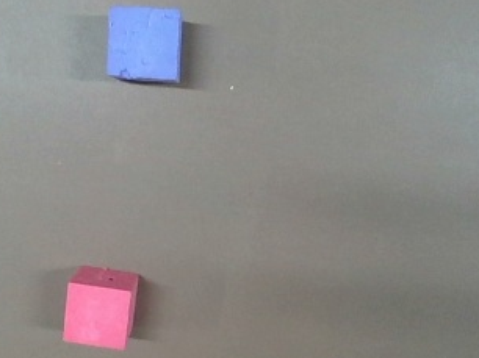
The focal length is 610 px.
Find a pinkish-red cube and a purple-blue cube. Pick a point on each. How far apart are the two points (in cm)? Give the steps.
Pinkish-red cube: pixel (102, 293), depth: about 56.3 cm
Purple-blue cube: pixel (143, 35), depth: about 51.8 cm
Difference across the image: about 22.9 cm
Depth difference = 56.3 - 51.8 = 4.5 cm
Total distance = sqrt(difference across the image^2 + depth difference^2) = sqrt(22.9^2 + 4.5^2) = 23.3 cm
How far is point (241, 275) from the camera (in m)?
0.61
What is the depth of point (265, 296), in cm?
61.6
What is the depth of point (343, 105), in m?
0.58
